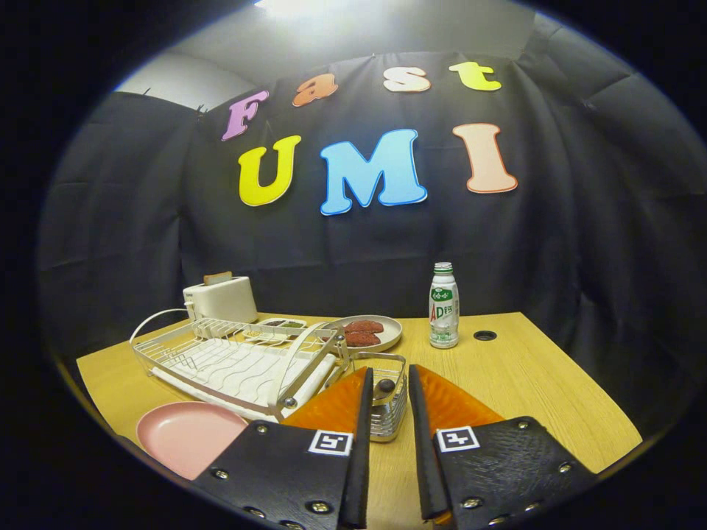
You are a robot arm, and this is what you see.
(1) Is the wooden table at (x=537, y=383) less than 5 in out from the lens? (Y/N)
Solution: N.
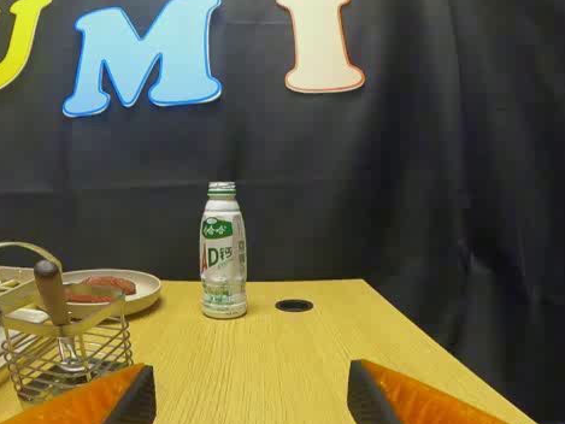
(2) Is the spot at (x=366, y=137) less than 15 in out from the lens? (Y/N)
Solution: N.
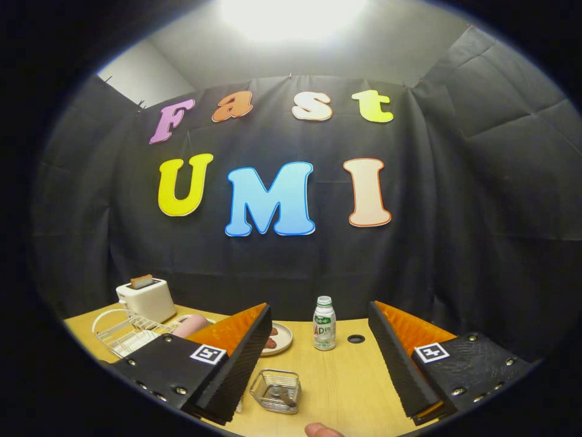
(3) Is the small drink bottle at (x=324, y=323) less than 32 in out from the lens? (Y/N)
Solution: Y.
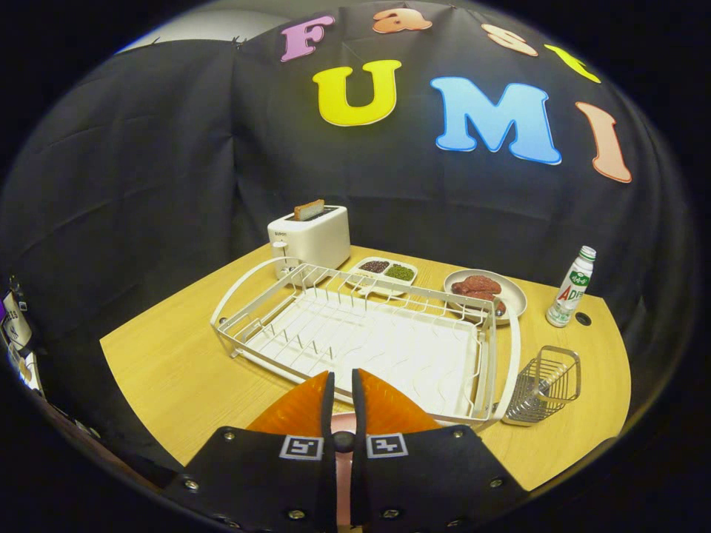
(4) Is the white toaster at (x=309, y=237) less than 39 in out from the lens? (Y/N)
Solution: Y.
